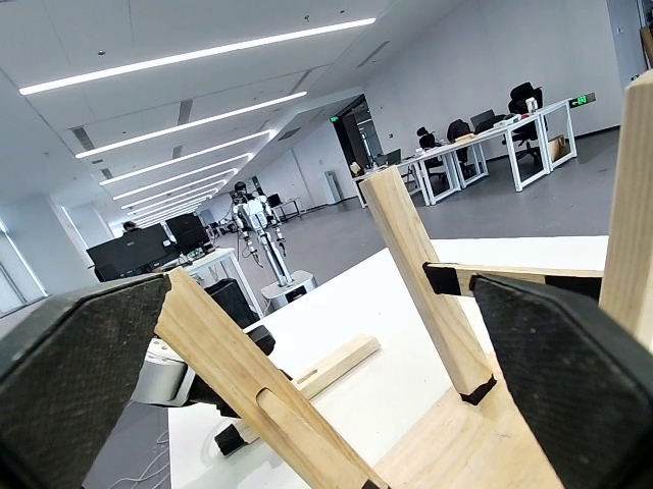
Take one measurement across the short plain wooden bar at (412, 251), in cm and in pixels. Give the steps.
Physical size ≈ 21.2 cm
Opposite edges: (376, 174), (477, 388)
Size in pixels = √((477 - 376)² + (388 - 174)²) = 237 px
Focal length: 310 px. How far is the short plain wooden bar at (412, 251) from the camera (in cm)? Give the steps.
Distance from the camera = focal length · physical size / size in pixels = 310 · 21.2 / 237 = 27.7 cm
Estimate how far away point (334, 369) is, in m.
0.411
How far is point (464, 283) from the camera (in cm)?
24.9
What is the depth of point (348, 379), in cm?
40.5
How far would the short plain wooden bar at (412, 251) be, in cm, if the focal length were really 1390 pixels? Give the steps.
Distance from the camera = focal length · physical size / size in pixels = 1390 · 21.2 / 237 = 124.3 cm
